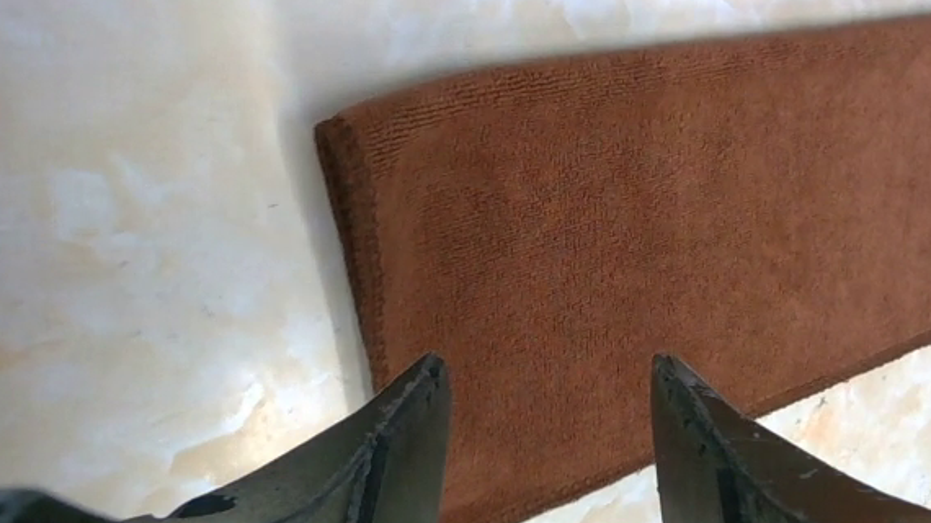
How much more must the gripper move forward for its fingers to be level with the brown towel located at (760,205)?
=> Approximately 107mm.
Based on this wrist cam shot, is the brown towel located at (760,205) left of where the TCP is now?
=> No
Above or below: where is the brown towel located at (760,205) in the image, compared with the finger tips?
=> Above.
